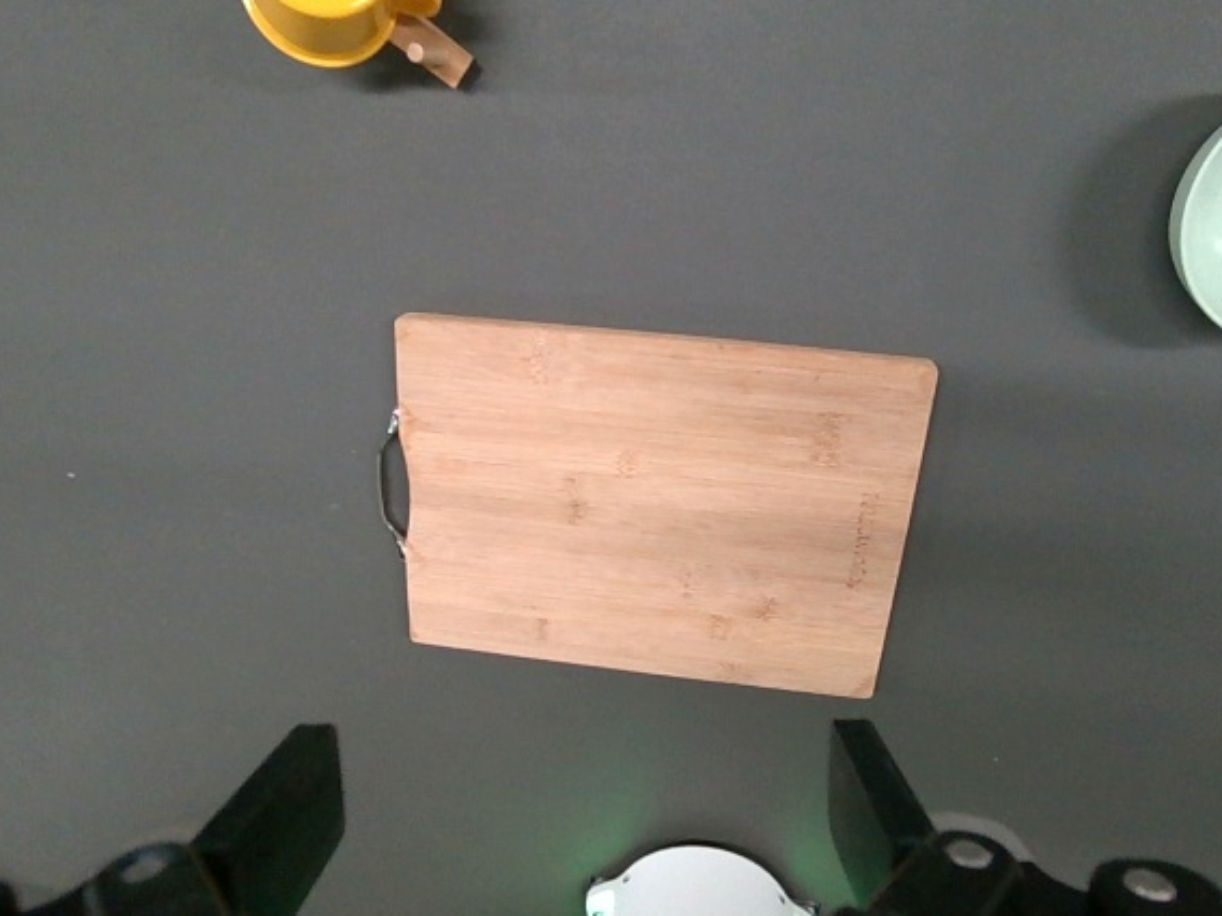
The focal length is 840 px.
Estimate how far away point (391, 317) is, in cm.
53.0
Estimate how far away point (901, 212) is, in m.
0.473
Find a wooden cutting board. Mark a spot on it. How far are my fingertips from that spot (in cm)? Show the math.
Where the fingertips would meet: at (587, 775), depth ≈ 16.4 cm
Wooden cutting board: at (673, 505), depth ≈ 54.1 cm
Forward = object depth − fingertip depth = 54.1 − 16.4 = 37.7 cm
Right of the fingertips ≈ 3.2 cm
Down from the fingertips ≈ -3.3 cm
Distance = √(forward² + right² + down²) = √(37.7² + 3.2² + (-3.3)²) = 38.0 cm
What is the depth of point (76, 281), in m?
0.546
